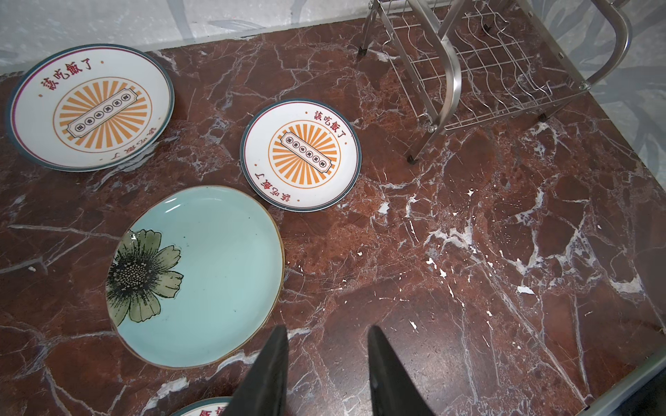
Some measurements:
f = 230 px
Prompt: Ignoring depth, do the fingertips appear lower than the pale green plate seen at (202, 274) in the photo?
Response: Yes.

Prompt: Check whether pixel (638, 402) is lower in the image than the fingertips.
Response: Yes.

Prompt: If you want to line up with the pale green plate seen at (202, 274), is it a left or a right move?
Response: left

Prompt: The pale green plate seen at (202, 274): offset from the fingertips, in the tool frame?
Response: Left 6.4in, then down 4.5in, then forward 6.5in.

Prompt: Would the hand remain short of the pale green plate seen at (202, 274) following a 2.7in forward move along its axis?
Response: Yes.

